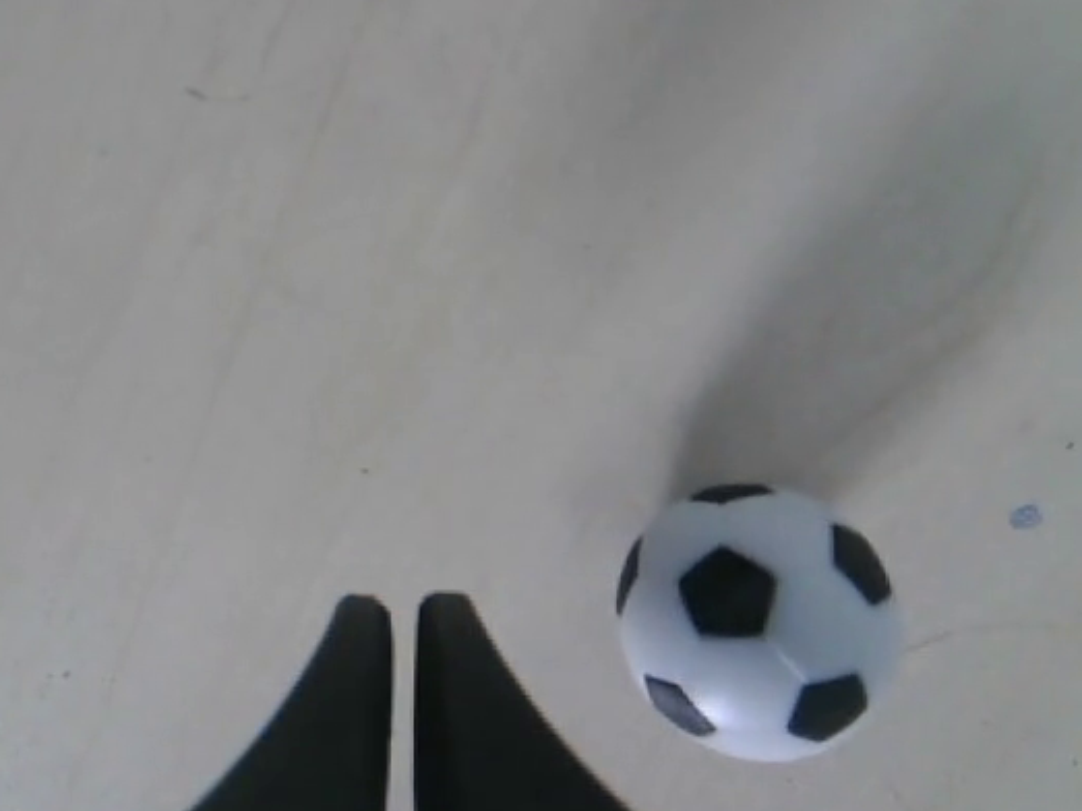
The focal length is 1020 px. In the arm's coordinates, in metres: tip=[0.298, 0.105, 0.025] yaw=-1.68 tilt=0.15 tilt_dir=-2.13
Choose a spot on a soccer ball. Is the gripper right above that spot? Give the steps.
Soccer ball: pixel (762, 632)
Spot straight below the gripper: (384, 542)
Offset right in the picture ≈ 0.042 m
Offset up in the picture ≈ 0.005 m (as if seen from straight overhead; perspective puts the point's pixel below the landing spot)
Picture right, in the arm's axes = (cos(yaw), sin(yaw)) = (cos(-1.68), sin(-1.68)) = (-0.109, -0.994)
Picture up, in the arm's axes = (-sin(yaw), cos(yaw)) = (0.994, -0.109)
Move = offset right * picture right + offset up * picture up = 0.042 * (-0.109, -0.994) + 0.005 * (0.994, -0.109) = (0.000, -0.042) m
Goal = tip + move = (0.298, 0.105) + (0.000, -0.042) = (0.298, 0.063) m
Length of the move = sqrt(0.000^2 + (-0.042)^2) = 0.042 m
Lined up (within 0.02 m)? 0.042 >= 0.02, so no
